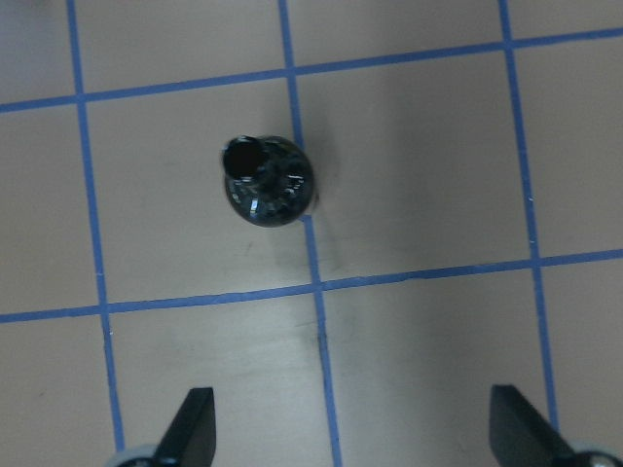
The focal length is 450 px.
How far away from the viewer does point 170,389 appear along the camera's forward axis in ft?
1.657

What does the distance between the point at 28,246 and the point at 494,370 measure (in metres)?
0.540

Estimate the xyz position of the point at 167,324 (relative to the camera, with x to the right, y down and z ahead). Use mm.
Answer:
(-166, 103, 506)

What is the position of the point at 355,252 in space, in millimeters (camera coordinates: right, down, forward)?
(44, 22, 499)

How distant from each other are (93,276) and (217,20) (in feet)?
1.050

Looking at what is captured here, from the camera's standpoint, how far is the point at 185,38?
19.88 inches

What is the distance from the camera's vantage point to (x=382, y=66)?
1.632 ft

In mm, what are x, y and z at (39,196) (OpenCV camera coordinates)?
(-314, -42, 511)

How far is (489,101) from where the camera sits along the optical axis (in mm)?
494

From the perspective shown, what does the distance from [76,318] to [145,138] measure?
219 mm

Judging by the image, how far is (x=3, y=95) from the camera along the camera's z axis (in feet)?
1.679

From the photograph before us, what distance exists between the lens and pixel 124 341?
507 millimetres

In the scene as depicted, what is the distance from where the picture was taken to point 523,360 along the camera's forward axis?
494 mm

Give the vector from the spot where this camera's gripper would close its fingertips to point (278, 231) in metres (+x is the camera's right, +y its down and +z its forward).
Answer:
(-0.053, -0.060, 0.341)

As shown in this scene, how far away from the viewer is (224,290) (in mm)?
504

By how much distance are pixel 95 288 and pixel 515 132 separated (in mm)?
499

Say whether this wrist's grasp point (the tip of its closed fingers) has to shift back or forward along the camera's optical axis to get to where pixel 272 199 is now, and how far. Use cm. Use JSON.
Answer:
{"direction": "forward", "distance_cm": 17.1}

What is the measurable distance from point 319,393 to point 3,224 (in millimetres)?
408

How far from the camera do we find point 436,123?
1.626 ft

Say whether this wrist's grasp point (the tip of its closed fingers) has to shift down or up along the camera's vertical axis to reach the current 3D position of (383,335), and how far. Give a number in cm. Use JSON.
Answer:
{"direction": "down", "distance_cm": 5.5}

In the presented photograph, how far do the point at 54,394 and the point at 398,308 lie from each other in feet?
1.322

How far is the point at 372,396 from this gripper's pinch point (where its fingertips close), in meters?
0.363
